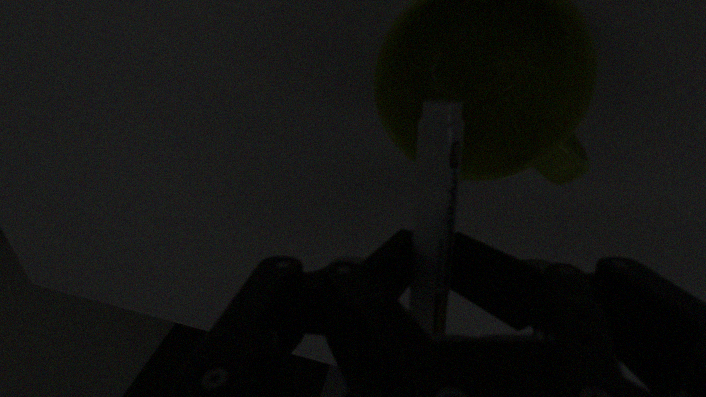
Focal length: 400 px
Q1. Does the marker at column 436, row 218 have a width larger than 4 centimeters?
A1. No.

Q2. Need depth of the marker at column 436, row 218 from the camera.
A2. Roughly 14.1 centimeters.

